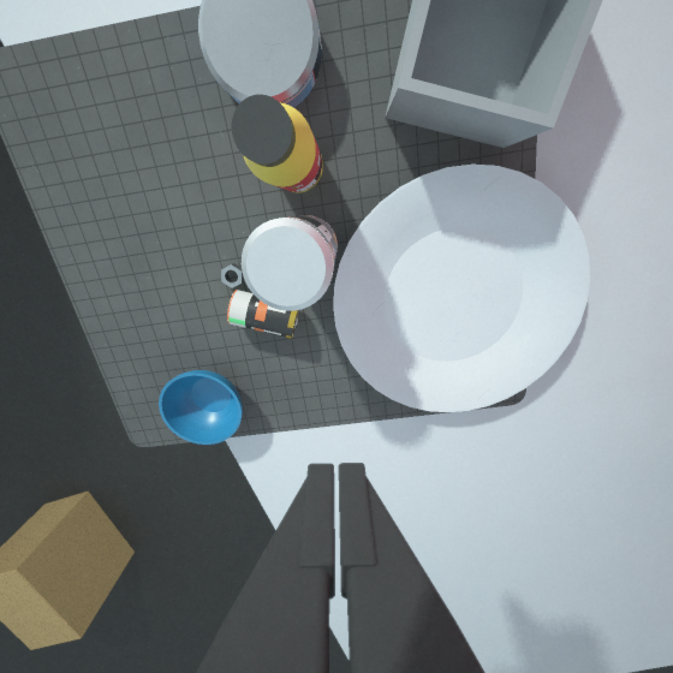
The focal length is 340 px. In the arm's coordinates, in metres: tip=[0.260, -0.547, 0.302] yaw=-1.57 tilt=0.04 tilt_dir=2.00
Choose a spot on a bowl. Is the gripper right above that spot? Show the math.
Bowl: pixel (201, 406)
Spot straight below the gripper: (342, 288)
Offset right in the image ≈ -0.156 m
Offset up in the image ≈ -0.135 m
Image right, in the arm's axes = (cos(yaw), sin(yaw)) = (cos(-1.57), sin(-1.57)) = (0.001, -1.000)
Image up, in the arm's axes = (-sin(yaw), cos(yaw)) = (1.000, 0.001)
Move = offset right * image right + offset up * image up = -0.156 * (0.001, -1.000) + (-0.135) * (1.000, 0.001) = (-0.135, 0.156) m
Goal = tip + move = (0.260, -0.547) + (-0.135, 0.156) = (0.125, -0.391) m
Length of the move = sqrt((-0.135)^2 + 0.156^2) = 0.206 m
Lined up (within 0.02 m)? 0.206 >= 0.02, so no
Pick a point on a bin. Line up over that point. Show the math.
Bin: pixel (490, 65)
Spot straight below the gripper: (342, 288)
Offset right in the image ≈ 0.115 m
Offset up in the image ≈ 0.172 m
Image right, in the arm's axes = (cos(yaw), sin(yaw)) = (cos(-1.57), sin(-1.57)) = (0.001, -1.000)
Image up, in the arm's axes = (-sin(yaw), cos(yaw)) = (1.000, 0.001)
Move = offset right * image right + offset up * image up = 0.115 * (0.001, -1.000) + 0.172 * (1.000, 0.001) = (0.172, -0.115) m
Goal = tip + move = (0.260, -0.547) + (0.172, -0.115) = (0.432, -0.662) m
Length of the move = sqrt(0.172^2 + (-0.115)^2) = 0.207 m
Lined up already (within 0.02 m)? 0.207 >= 0.02, so no
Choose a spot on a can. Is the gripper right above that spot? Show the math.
Can: pixel (290, 261)
Spot straight below the gripper: (342, 288)
Offset right in the image ≈ -0.029 m
Offset up in the image ≈ 0.040 m
Image right, in the arm's axes = (cos(yaw), sin(yaw)) = (cos(-1.57), sin(-1.57)) = (0.001, -1.000)
Image up, in the arm's axes = (-sin(yaw), cos(yaw)) = (1.000, 0.001)
Move = offset right * image right + offset up * image up = -0.029 * (0.001, -1.000) + 0.040 * (1.000, 0.001) = (0.040, 0.029) m
Goal = tip + move = (0.260, -0.547) + (0.040, 0.029) = (0.300, -0.518) m
Length of the move = sqrt(0.040^2 + 0.029^2) = 0.049 m
Lined up (within 0.02 m)? 0.049 >= 0.02, so no
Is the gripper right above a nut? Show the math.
Nut: pixel (227, 279)
Spot straight below the gripper: (342, 288)
Offset right in the image ≈ -0.109 m
Offset up in the image ≈ 0.006 m
Image right, in the arm's axes = (cos(yaw), sin(yaw)) = (cos(-1.57), sin(-1.57)) = (0.001, -1.000)
Image up, in the arm's axes = (-sin(yaw), cos(yaw)) = (1.000, 0.001)
Move = offset right * image right + offset up * image up = -0.109 * (0.001, -1.000) + 0.006 * (1.000, 0.001) = (0.006, 0.109) m
Goal = tip + move = (0.260, -0.547) + (0.006, 0.109) = (0.266, -0.438) m
Length of the move = sqrt(0.006^2 + 0.109^2) = 0.109 m
Lined up (within 0.02 m)? 0.109 >= 0.02, so no
